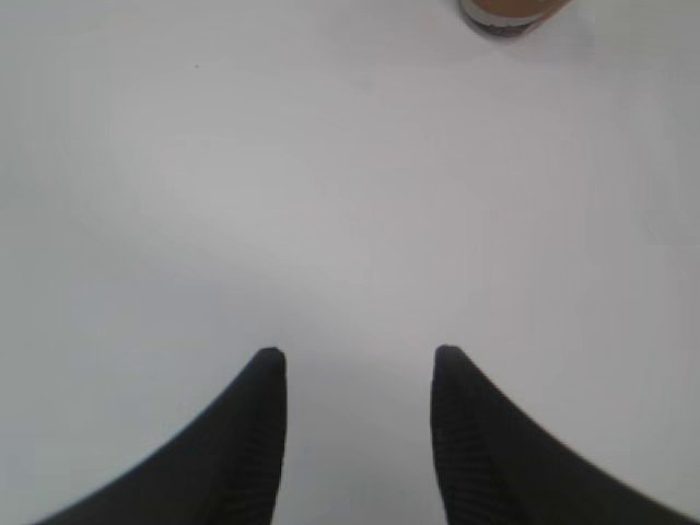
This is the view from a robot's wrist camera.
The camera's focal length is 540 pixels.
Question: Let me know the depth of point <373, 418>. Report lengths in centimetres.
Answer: around 28.0 centimetres

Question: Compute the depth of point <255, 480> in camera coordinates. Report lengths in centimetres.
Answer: around 8.9 centimetres

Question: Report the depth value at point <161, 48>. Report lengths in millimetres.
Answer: around 268 millimetres

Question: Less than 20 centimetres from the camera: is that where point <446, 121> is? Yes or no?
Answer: no

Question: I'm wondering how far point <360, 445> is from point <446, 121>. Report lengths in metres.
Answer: around 0.177 metres

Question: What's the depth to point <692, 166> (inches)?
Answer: around 12.4 inches

